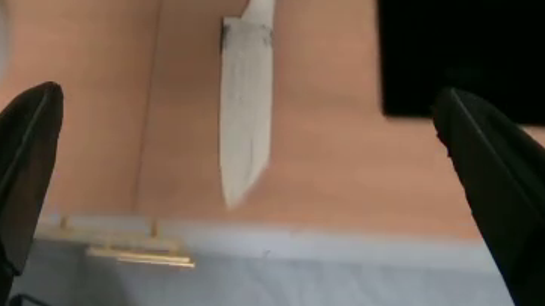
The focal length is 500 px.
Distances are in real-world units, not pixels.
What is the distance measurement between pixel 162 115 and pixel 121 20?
10.1 cm

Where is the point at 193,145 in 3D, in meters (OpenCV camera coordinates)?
(-0.066, -0.007, 0.405)

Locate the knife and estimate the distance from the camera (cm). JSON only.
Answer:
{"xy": [245, 127], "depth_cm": 40.2}

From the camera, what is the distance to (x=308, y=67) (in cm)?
43.8

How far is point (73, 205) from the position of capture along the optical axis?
0.379 meters

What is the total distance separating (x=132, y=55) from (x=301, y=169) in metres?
0.177

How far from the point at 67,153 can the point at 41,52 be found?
0.323ft

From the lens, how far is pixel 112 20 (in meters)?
0.427

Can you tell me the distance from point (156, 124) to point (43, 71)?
0.111m

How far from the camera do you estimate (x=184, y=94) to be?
0.415 meters

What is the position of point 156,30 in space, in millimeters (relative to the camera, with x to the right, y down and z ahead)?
(-105, -110, 429)

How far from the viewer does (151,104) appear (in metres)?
0.409

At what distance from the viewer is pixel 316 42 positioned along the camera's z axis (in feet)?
1.461

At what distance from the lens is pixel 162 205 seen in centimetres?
38.8

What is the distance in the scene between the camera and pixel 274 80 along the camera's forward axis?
0.429 metres
